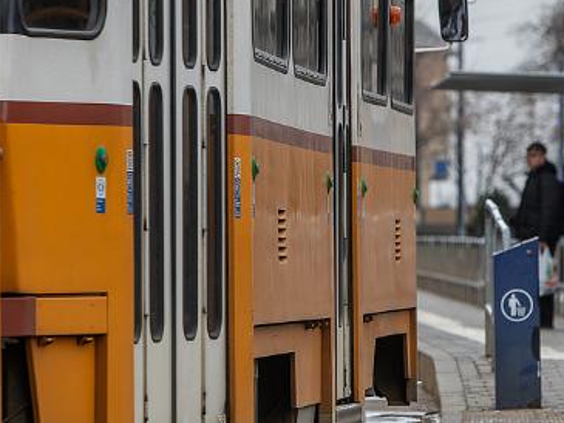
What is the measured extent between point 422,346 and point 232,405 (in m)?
13.3

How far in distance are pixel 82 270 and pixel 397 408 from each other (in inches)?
366

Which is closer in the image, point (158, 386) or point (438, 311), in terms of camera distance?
point (158, 386)

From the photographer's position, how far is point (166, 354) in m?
9.38

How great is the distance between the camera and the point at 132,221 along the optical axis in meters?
9.06

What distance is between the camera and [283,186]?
1109 cm

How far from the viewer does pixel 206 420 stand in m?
9.82

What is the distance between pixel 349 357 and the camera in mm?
12796

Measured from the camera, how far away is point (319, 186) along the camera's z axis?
39.4ft

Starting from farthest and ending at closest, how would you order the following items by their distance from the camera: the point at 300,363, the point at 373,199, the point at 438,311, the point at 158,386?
the point at 438,311
the point at 373,199
the point at 300,363
the point at 158,386

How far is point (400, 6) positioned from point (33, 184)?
6163 millimetres

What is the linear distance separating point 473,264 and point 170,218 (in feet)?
91.8

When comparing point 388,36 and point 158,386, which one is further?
point 388,36

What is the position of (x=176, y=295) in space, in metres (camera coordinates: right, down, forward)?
(-0.37, 0.29, 9.53)

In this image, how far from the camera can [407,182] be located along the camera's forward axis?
14.9 meters

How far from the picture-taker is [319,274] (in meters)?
11.9

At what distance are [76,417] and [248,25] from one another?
200 cm

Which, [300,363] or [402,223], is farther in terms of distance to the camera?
[402,223]

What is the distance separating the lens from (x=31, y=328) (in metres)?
8.68

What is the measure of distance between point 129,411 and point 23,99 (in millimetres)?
1089

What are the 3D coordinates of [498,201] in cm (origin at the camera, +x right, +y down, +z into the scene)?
(541, -25, 6852)

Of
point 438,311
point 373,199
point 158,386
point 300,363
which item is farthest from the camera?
point 438,311

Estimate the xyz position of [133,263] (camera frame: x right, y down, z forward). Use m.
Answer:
(-0.49, 0.17, 9.08)
